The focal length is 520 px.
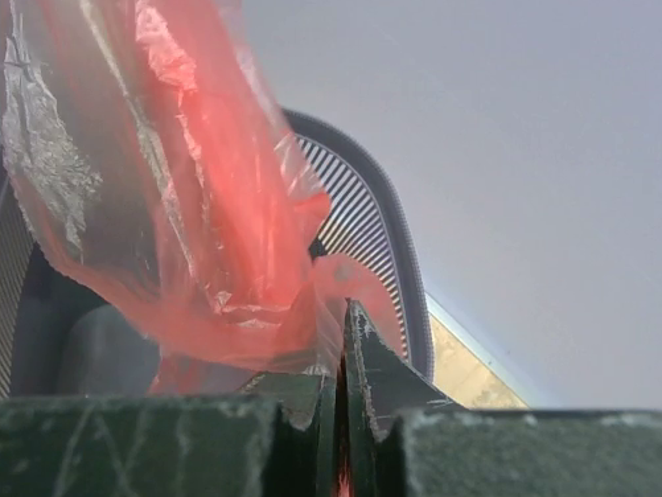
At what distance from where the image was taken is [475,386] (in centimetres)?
67.7

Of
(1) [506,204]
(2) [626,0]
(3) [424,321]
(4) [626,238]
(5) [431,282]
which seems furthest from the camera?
(5) [431,282]

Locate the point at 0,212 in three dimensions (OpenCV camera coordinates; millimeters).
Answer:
(-171, -19, 272)

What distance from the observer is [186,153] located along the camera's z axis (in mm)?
160

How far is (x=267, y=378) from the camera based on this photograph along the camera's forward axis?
0.290 ft

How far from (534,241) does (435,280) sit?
167 millimetres

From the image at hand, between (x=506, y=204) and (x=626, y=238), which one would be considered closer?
(x=626, y=238)

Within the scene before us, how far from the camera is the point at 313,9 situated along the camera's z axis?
0.610 meters

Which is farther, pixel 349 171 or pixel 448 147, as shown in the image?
pixel 448 147

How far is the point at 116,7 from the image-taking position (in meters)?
0.155

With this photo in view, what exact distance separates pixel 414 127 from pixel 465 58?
0.106m

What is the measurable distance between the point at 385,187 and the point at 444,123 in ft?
0.809

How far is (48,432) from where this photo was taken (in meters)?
0.033

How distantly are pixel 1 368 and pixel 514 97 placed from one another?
0.486m

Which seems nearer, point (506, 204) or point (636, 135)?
point (636, 135)

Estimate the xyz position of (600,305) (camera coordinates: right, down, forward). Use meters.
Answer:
(0.312, 0.067, 0.589)

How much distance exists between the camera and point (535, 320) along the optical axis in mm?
657

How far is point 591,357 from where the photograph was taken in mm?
636

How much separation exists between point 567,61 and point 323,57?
289mm

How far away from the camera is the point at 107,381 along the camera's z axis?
0.496 m

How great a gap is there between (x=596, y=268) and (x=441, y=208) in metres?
0.192

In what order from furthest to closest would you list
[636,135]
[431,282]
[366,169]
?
1. [431,282]
2. [636,135]
3. [366,169]

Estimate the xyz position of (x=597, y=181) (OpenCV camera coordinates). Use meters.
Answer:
(0.271, -0.068, 0.516)
